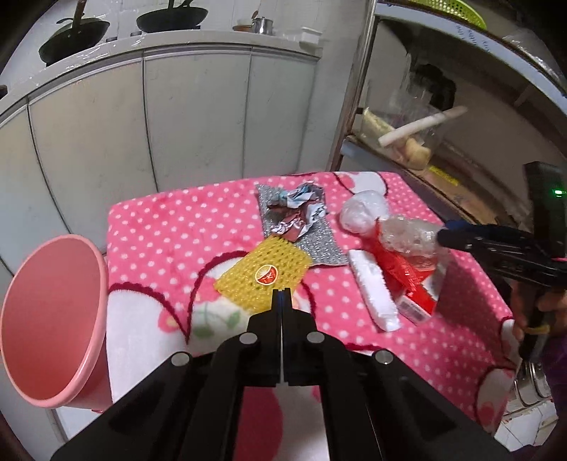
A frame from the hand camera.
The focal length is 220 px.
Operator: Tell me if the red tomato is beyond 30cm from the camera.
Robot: I don't see a red tomato.
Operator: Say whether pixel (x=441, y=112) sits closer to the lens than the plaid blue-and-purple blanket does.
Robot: I'd need a view that shows the plaid blue-and-purple blanket, and this one doesn't.
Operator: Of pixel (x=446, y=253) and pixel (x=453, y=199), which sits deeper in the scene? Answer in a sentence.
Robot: Pixel (x=453, y=199) is deeper.
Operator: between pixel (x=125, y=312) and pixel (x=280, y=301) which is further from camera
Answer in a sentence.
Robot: Pixel (x=125, y=312), it's more distant.
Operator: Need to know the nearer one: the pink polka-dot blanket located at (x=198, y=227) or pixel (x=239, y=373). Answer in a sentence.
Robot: I'd say pixel (x=239, y=373).
